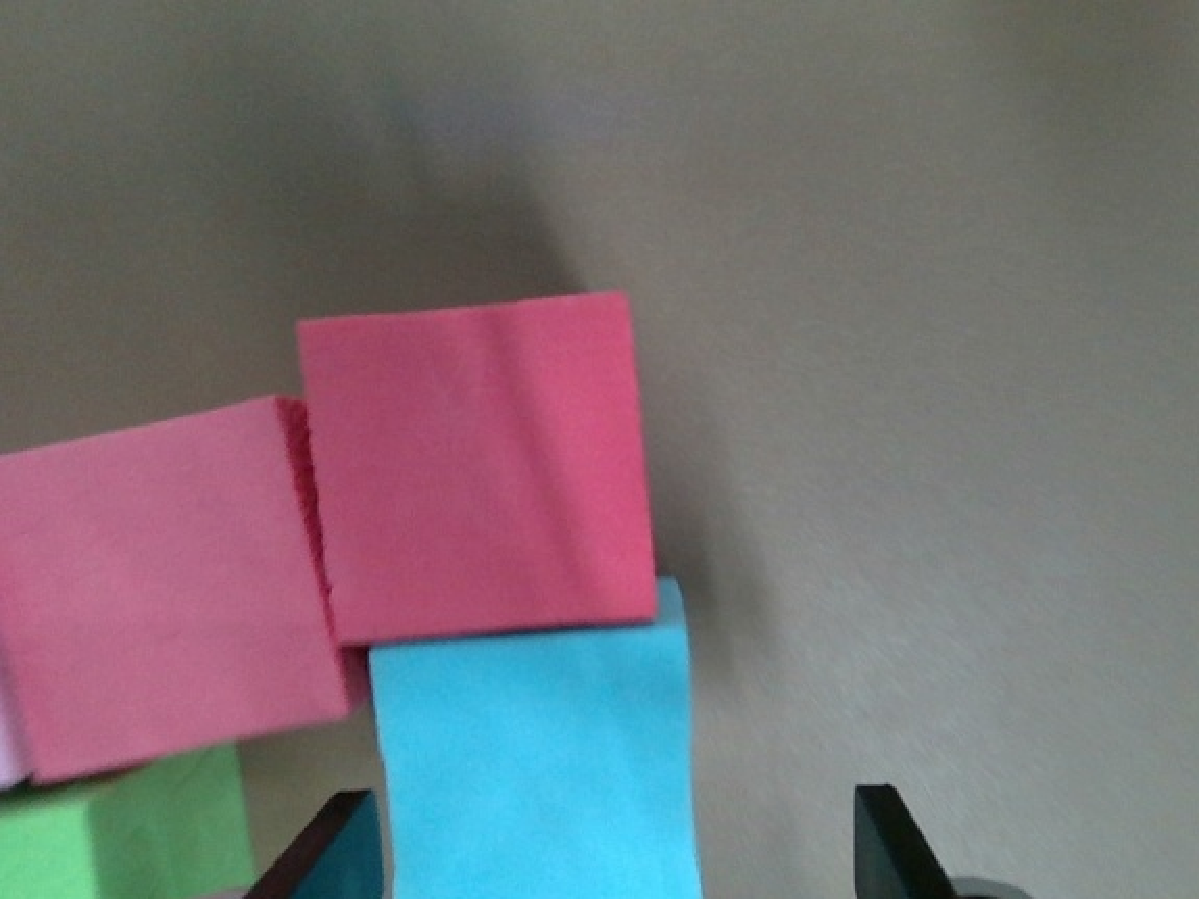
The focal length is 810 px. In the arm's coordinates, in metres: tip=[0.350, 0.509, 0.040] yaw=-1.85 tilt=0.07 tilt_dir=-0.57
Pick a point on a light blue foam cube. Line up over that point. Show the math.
Light blue foam cube: at (541, 793)
Where the gripper would land: (618, 797)
Gap right in the image ~ -0.013 m
Gap up in the image ~ 0.007 m
Image right, in the arm's axes = (cos(yaw), sin(yaw)) = (cos(-1.85), sin(-1.85)) = (-0.276, -0.961)
Image up, in the arm's axes = (-sin(yaw), cos(yaw)) = (0.961, -0.276)
Move = gap right * image right + gap up * image up = -0.013 * (-0.276, -0.961) + 0.007 * (0.961, -0.276) = (0.010, 0.011) m
New position = tip + move = (0.350, 0.509) + (0.010, 0.011) = (0.360, 0.520) m
Distance to move = sqrt(0.010**2 + 0.011**2) = 0.015 m
Lined up before moving (within 0.02 m)? 0.015 < 0.02, so yes
